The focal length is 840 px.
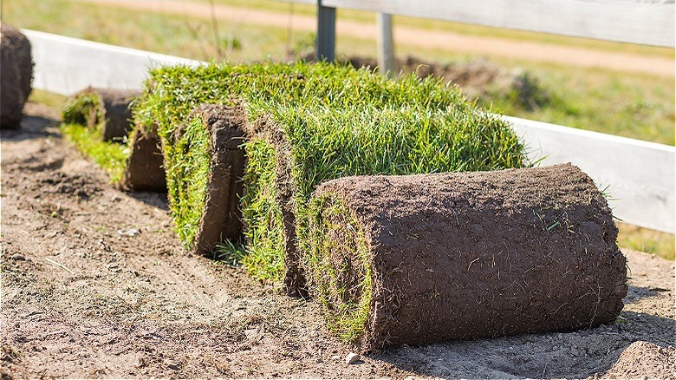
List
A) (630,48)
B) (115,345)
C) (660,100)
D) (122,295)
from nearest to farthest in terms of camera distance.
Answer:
(115,345), (122,295), (660,100), (630,48)

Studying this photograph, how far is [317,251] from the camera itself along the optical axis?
3596 mm

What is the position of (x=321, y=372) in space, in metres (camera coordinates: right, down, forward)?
(-0.06, 0.70, 3.22)

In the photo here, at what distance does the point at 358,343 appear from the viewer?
11.2 feet

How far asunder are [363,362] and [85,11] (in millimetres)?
11501

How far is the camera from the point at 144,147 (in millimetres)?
5262

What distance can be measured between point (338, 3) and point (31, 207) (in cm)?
277

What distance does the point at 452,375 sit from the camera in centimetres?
318

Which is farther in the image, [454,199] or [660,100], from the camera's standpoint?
[660,100]

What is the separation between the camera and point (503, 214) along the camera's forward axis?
3.39 metres

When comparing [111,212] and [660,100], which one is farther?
[660,100]

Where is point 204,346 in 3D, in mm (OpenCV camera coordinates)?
(-539, 633, 3387)

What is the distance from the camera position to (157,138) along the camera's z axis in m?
5.09

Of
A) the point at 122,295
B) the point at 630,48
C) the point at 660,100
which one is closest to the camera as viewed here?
the point at 122,295

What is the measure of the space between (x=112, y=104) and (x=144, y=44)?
188 inches

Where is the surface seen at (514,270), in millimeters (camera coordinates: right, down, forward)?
(710, 323, 3367)

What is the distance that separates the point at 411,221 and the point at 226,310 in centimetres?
103

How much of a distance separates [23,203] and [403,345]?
2.82 meters

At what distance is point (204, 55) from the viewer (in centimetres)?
883

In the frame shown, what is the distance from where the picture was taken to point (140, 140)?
5156 mm

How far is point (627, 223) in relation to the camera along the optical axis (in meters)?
5.24

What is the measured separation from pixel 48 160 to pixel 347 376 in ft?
12.2

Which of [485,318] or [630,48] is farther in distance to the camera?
[630,48]
